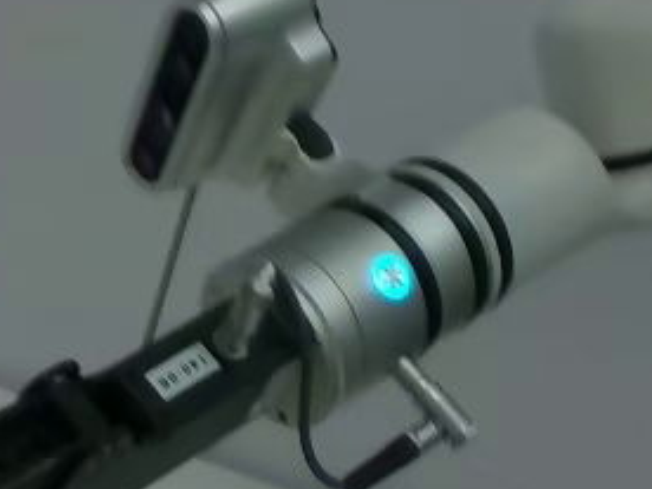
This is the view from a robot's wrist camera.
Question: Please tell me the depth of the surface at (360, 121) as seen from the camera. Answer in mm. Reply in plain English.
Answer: 840 millimeters or so.

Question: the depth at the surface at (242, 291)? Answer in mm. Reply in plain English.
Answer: Approximately 455 millimeters.

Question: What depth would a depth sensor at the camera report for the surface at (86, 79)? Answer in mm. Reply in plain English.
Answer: It's roughly 860 millimeters from the lens.

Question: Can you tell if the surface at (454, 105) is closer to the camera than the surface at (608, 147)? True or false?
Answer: False.

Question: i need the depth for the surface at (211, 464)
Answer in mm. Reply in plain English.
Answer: Roughly 850 millimeters from the viewpoint.

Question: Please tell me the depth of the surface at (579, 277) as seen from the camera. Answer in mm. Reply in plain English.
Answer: Approximately 833 millimeters.

